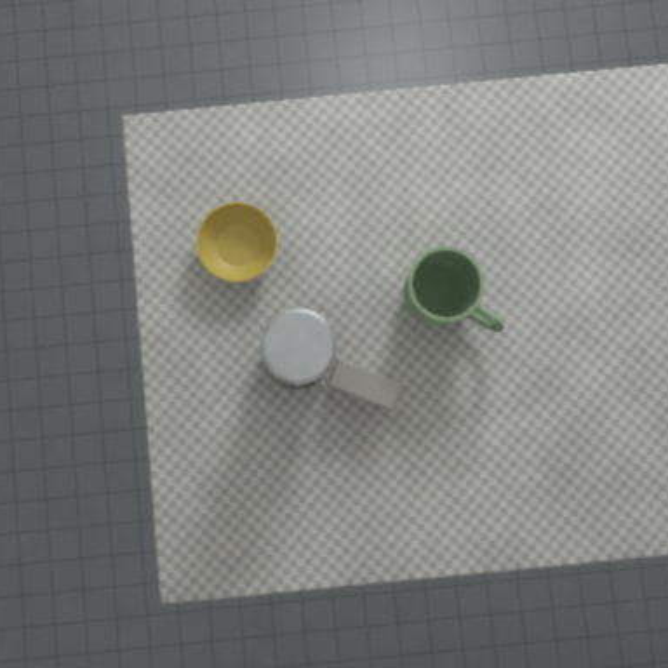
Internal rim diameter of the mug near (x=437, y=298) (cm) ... 6.9 cm
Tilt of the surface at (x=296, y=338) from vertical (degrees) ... 90°
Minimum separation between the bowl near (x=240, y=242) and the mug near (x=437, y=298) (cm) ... 14.1 cm
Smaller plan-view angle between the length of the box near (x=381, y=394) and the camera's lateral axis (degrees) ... 21°
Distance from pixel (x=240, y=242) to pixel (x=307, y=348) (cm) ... 17.9 cm
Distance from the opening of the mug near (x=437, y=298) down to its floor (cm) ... 6.2 cm
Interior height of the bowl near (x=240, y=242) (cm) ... 2.0 cm
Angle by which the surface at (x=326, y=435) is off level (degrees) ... 0°
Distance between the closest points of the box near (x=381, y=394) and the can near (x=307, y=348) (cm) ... 0.6 cm
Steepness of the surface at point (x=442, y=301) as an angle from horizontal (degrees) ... 0°
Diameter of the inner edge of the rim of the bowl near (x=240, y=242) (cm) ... 8.3 cm
